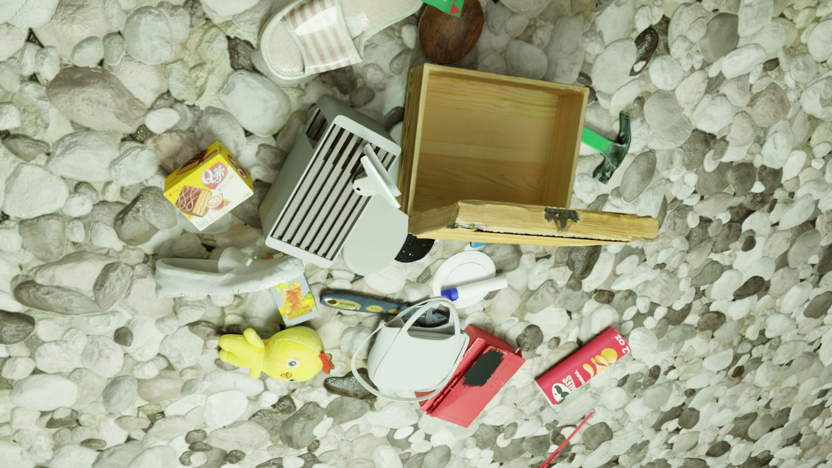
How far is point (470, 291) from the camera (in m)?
1.167
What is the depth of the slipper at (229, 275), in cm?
95.4
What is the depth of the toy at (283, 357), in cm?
108.4
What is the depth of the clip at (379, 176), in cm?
88.7
